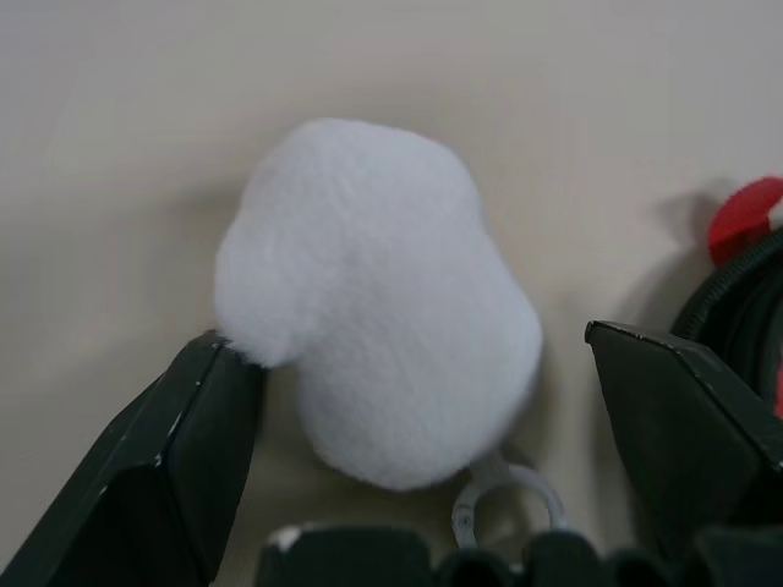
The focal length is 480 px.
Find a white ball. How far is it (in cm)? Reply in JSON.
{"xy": [381, 300], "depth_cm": 7.9}
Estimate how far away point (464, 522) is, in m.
0.10
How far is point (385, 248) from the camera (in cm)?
7.9
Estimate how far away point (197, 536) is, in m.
0.06
